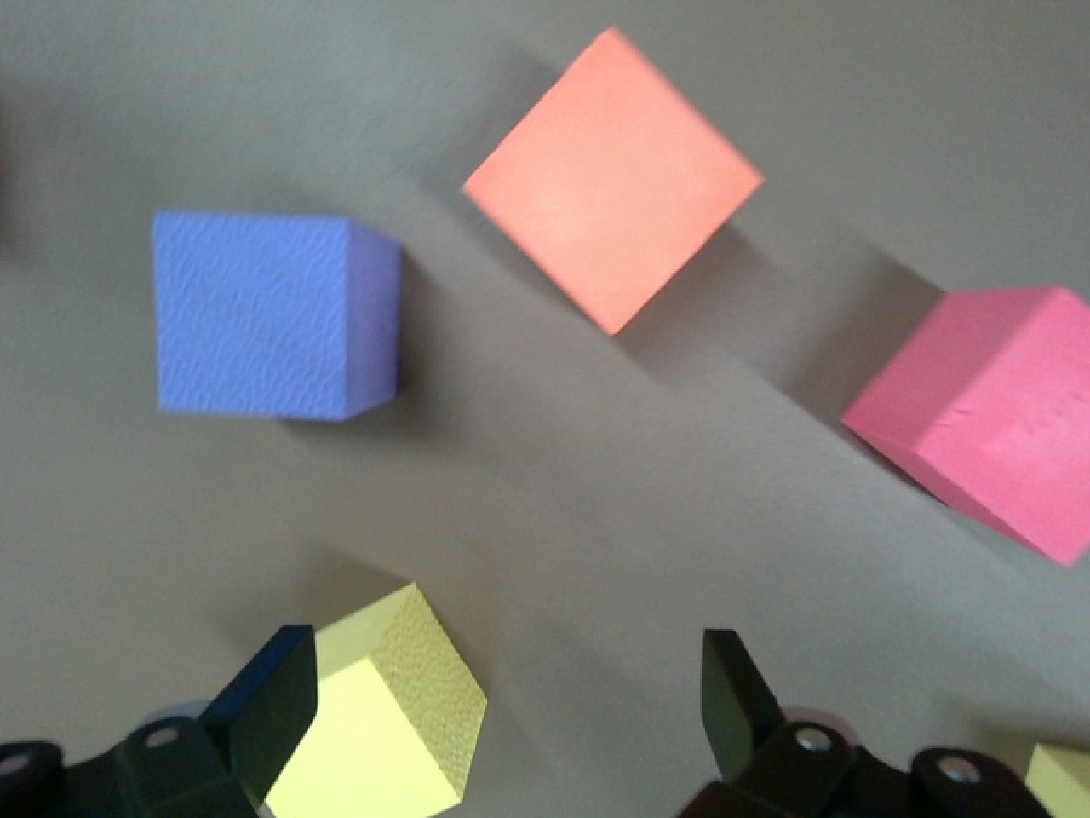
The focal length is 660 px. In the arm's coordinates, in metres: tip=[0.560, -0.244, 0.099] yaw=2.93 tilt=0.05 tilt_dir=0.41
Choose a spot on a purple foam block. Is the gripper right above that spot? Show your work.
Purple foam block: at (273, 314)
Going straight down, the gripper lands at: (536, 538)
Error right in the picture ≈ -0.074 m
Error up in the picture ≈ 0.089 m
Picture right, in the arm's axes = (cos(yaw), sin(yaw)) = (cos(2.93), sin(2.93)) = (-0.978, 0.210)
Picture up, in the arm's axes = (-sin(yaw), cos(yaw)) = (-0.210, -0.978)
Move = error right × picture right + error up × picture up = -0.074 × (-0.978, 0.210) + 0.089 × (-0.210, -0.978) = (0.054, -0.103) m
New position = tip + move = (0.560, -0.244) + (0.054, -0.103) = (0.614, -0.347) m
Distance to move = √(0.054² + (-0.103)²) = 0.116 m
Lined up (within 0.02 m)? 0.116 ≥ 0.02, so no
